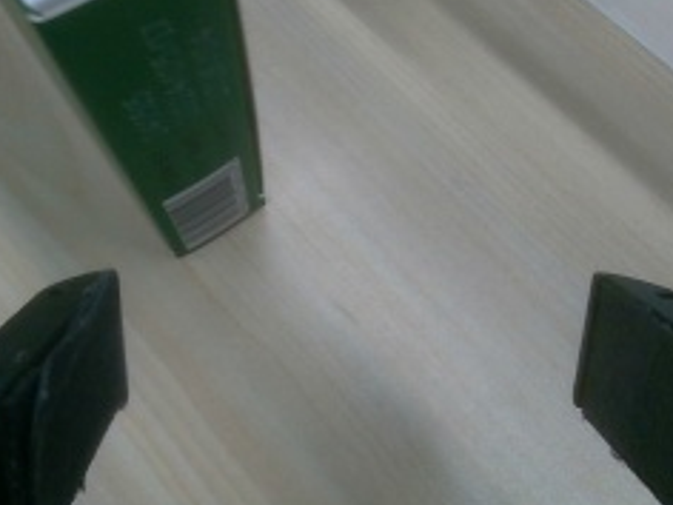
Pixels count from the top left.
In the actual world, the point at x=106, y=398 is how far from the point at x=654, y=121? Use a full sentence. The distance of the point at x=106, y=398 from the point at x=654, y=121 is about 6.5 in.
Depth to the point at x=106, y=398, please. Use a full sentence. From the lens, the point at x=106, y=398 is about 3.6 in away.
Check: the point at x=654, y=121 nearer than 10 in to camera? yes
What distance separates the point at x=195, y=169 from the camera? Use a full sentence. The z-distance from the camera to the point at x=195, y=169 is 4.8 in.
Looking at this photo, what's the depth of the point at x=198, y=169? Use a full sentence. The point at x=198, y=169 has a depth from the camera of 4.8 in.
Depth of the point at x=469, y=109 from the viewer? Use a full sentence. The point at x=469, y=109 sits 7.0 in from the camera.
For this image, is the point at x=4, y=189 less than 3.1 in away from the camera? no
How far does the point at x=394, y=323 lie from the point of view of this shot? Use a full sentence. Relative to the camera, the point at x=394, y=323 sits at a depth of 6.1 in.
